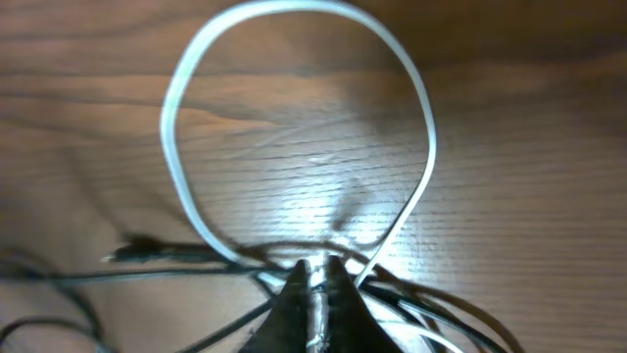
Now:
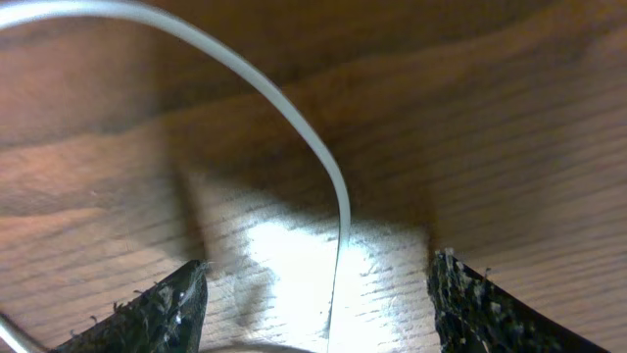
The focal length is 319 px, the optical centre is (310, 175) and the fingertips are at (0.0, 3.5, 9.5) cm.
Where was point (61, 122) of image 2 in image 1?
[272, 63]
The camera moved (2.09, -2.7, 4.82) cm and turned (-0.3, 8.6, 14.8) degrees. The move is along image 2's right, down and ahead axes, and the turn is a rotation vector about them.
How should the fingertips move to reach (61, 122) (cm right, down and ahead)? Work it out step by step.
Match in image 1: (272, 63)
Lens distortion: small
With the camera's turn undone = (272, 63) rotated by (0.3, -8.6, -14.8) degrees = (193, 77)
Parallax in x = 193 - 61 = 132 px
Pixels from centre = 193 - 310 = -117 px
Depth = (focal length × move right - pixels from centre × move ahead) / parallax = (319 × 2.09 - (-117) × 4.82) / 132 = (666.71 - (-563.94)) / 132 = 1230.65 / 132 = 9.3 cm
Right of the camera = (x - centre x) × depth / focal length = (61 - 310) × 9.3 / 319 = -7.3 cm
Down from the camera = (y - centre y) × depth / focal length = (122 - 175) × 9.3 / 319 = -1.5 cm
From the fingertips = (right, down, depth) - fingertips = (-7.3, -1.5, 9.3) - (0.0, 3.5, 9.5) = (-7.3, -5.0, -0.2) cm
Between the fingers? no
